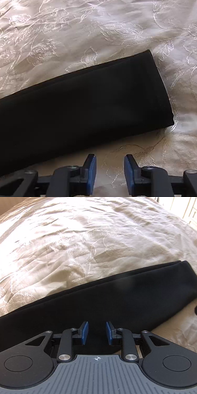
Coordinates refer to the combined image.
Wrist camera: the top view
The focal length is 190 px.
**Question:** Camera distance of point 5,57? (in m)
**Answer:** About 0.33 m

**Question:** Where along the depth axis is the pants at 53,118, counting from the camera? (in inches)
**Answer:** About 8 in

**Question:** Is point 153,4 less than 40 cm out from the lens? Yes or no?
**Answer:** Yes

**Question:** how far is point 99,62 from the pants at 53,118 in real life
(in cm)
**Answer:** About 9 cm

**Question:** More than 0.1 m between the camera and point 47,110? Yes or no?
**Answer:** Yes

